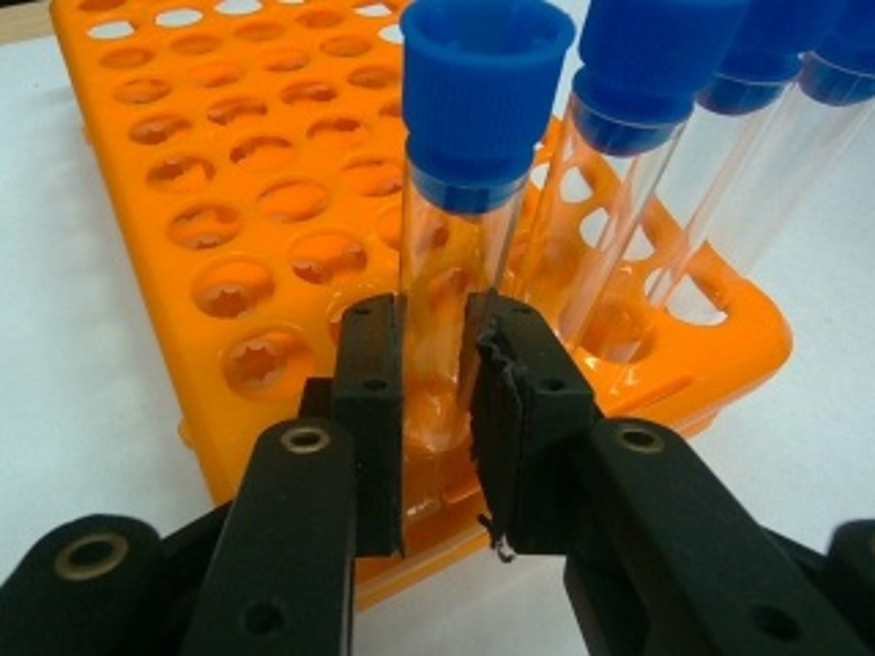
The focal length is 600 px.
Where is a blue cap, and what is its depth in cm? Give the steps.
Pixel: (479, 36)
Endpoints: (403, 106), (550, 106)
Apparent size = 550 - 403 = 147 px
Physical size: about 1.3 cm
Distance from the camera = focal length * physical size / apparent size = 600 * 1.3 / 147 = 5.3 cm
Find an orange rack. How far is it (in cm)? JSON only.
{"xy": [236, 91], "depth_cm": 18.1}
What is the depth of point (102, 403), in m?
0.168
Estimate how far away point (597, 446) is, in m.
0.071
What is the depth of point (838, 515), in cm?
15.1
